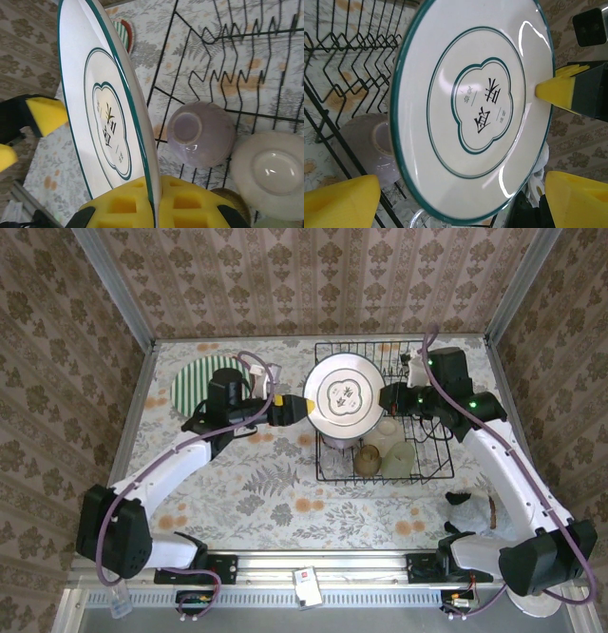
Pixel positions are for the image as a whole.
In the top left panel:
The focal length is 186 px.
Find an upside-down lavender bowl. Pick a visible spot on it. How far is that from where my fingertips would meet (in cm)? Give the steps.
Where the fingertips would meet: pixel (155, 184), depth ≈ 9.3 cm
Upside-down lavender bowl: pixel (202, 136), depth ≈ 26.2 cm
Ahead = object depth - fingertip depth = 26.2 - 9.3 = 16.9 cm
Right of the fingertips ≈ 6.8 cm
Down from the fingertips ≈ -0.4 cm
Total distance = √(ahead² + right² + down²) = √(16.9² + 6.8² + (-0.4)²) = 18.2 cm
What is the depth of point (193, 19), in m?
0.44
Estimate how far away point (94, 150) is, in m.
0.21
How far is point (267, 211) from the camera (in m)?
0.22
